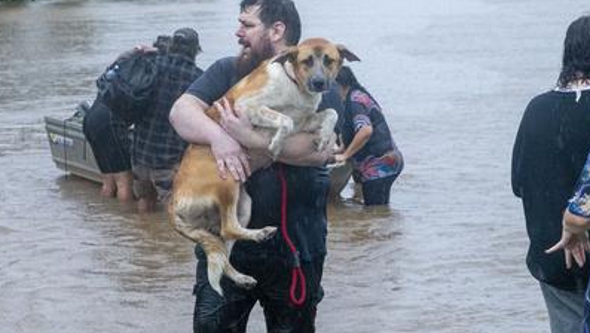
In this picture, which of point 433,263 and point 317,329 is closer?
point 317,329

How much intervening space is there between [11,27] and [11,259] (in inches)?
1179

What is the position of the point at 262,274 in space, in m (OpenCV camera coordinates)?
(-0.12, 0.40, 6.21)

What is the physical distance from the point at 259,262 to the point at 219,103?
607mm

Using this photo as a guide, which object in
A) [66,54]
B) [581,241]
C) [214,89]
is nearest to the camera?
[581,241]

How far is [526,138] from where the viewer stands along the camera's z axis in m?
5.59

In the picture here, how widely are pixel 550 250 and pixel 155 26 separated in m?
33.4

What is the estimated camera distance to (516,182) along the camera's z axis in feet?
18.7

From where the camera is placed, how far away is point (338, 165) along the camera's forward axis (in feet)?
39.3

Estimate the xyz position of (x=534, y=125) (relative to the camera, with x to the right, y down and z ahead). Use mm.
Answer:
(794, -136, 5548)

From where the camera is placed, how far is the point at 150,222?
11.8 meters

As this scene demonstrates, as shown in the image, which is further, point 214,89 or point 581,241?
point 214,89

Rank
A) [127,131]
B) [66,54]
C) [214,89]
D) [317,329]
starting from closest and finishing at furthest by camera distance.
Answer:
[214,89], [317,329], [127,131], [66,54]

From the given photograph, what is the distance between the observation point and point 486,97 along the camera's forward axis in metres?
21.3

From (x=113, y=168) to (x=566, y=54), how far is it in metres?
7.27

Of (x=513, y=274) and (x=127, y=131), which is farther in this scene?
(x=127, y=131)

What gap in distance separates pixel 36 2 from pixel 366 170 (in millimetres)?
43181

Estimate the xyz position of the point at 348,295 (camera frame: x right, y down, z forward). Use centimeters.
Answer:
(30, 73, 945)

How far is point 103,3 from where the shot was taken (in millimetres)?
51346

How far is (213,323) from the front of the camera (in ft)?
20.6

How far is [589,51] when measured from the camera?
5494 millimetres

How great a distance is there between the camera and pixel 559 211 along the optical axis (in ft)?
18.3

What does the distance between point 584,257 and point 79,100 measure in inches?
653
